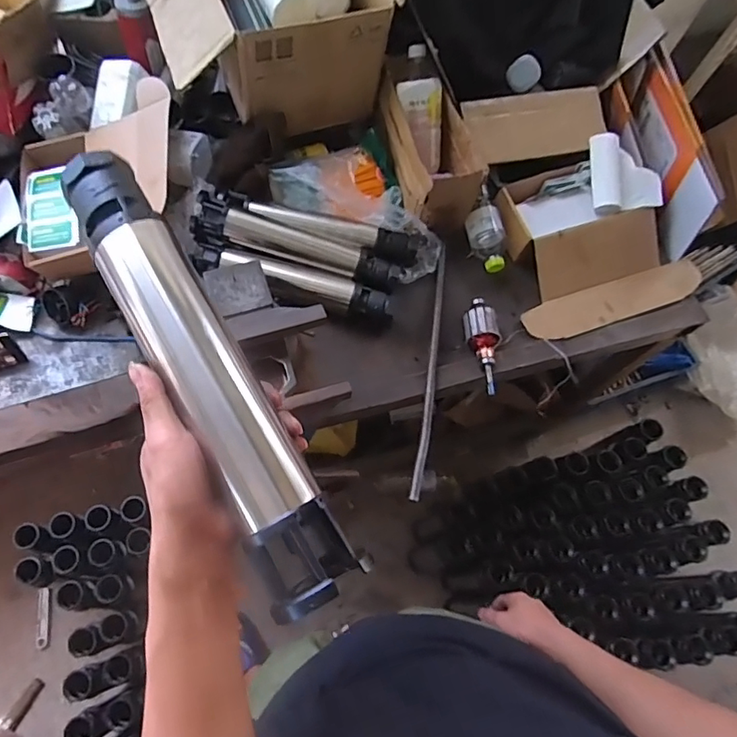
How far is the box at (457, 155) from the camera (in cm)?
90.8
